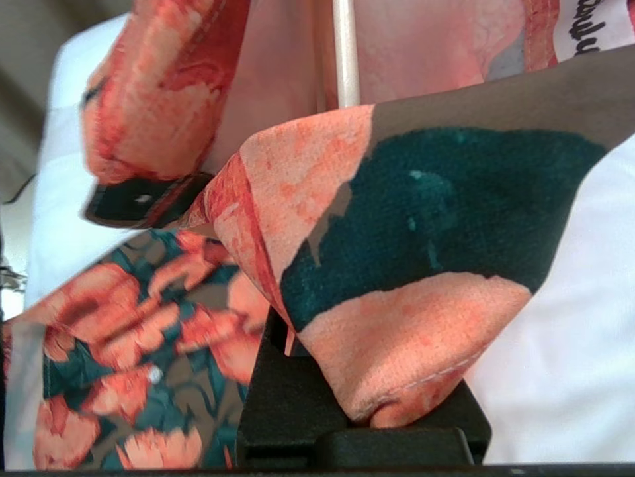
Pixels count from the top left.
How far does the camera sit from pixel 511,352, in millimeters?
333

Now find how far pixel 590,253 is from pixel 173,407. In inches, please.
14.6

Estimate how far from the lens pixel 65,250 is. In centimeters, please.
46.4

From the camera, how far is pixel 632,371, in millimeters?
314

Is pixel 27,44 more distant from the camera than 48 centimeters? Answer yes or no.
yes

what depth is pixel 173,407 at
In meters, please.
0.355

